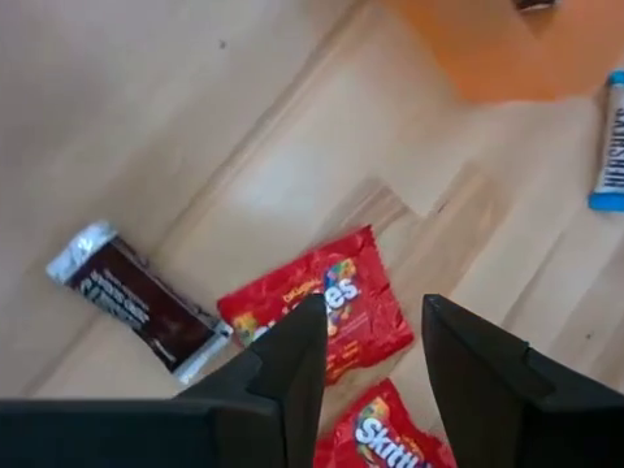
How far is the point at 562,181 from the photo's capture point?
0.26 m

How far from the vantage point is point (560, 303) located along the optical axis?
0.27m

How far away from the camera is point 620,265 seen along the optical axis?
11.12 inches

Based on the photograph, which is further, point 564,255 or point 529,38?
point 564,255

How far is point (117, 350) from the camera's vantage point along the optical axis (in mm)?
189

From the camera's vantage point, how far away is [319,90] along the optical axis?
20.6cm

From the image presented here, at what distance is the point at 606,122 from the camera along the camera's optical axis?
0.864 feet

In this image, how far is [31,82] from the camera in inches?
6.73

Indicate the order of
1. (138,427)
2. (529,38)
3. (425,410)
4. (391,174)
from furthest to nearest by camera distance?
(425,410)
(391,174)
(529,38)
(138,427)

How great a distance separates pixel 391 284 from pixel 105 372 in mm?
144

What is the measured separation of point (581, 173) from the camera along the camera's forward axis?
0.865 feet

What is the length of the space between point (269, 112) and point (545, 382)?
170mm

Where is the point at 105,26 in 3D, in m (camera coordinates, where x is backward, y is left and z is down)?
(-0.177, 0.084, -0.085)

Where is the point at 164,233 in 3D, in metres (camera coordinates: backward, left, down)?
(-0.191, 0.065, 0.000)

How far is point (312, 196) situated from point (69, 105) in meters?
0.11

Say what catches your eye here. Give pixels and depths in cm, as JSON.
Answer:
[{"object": "red candy", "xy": [364, 312], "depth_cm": 21.7}, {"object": "dark brown candy", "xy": [135, 306], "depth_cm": 18.1}]

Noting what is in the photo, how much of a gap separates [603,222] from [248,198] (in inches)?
9.45

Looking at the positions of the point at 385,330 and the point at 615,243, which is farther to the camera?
the point at 615,243
